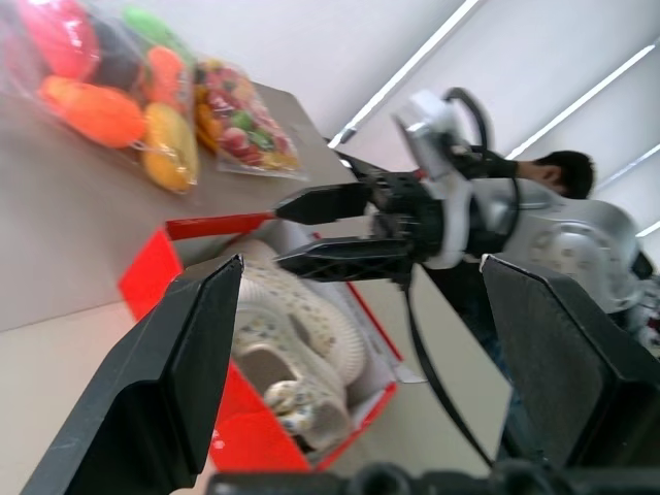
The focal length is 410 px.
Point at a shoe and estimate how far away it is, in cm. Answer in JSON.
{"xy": [324, 327], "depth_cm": 33.9}
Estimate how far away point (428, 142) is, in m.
0.235
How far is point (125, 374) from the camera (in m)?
0.061
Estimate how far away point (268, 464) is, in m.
0.246
